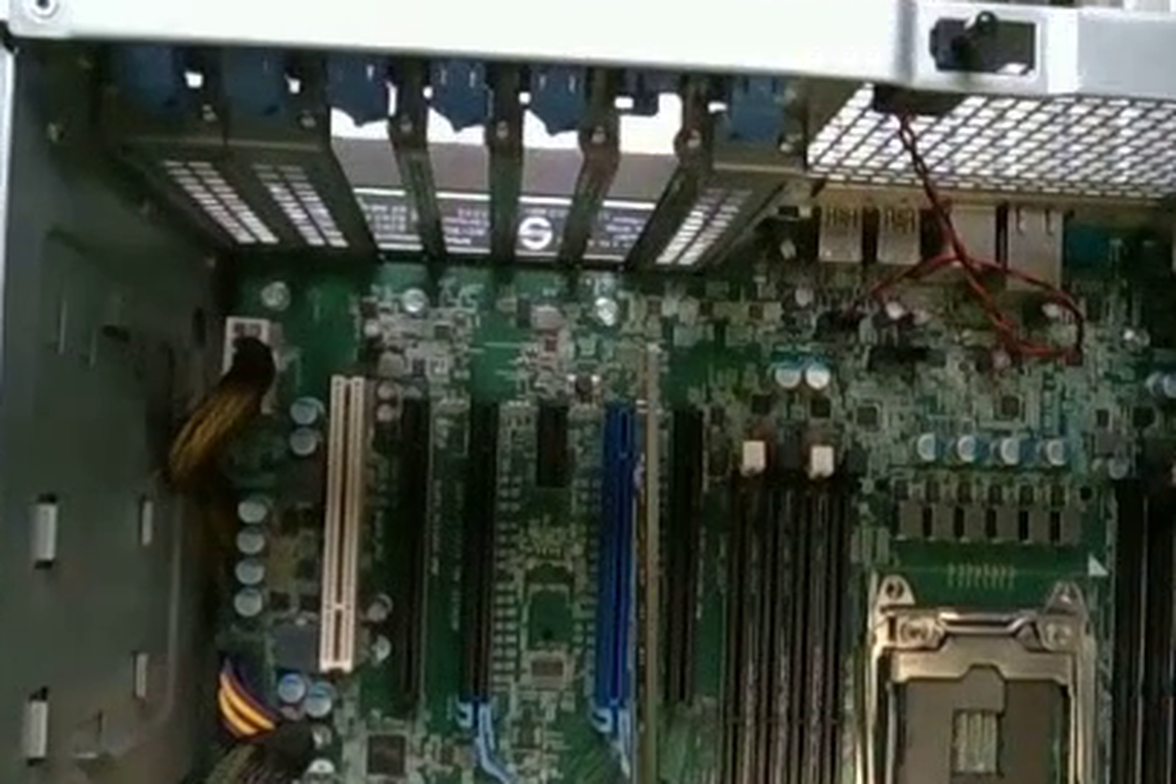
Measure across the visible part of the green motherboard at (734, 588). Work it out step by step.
Physical span: about 27.4 cm
Opposite edges: (237, 580), (1114, 595)
Span in pixels = sqrt((1114 - 237)^2 + (595 - 580)^2) = 877 px
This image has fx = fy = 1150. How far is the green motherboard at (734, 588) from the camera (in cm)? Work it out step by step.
Depth = focal length * physical span / span in pixels = 1150 * 27.4 / 877 = 35.9 cm
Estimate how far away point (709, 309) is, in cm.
35.8
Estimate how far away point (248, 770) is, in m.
0.269
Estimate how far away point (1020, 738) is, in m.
0.358
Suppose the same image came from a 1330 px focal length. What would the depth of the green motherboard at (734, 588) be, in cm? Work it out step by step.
Depth = focal length * physical span / span in pixels = 1330 * 27.4 / 877 = 41.6 cm
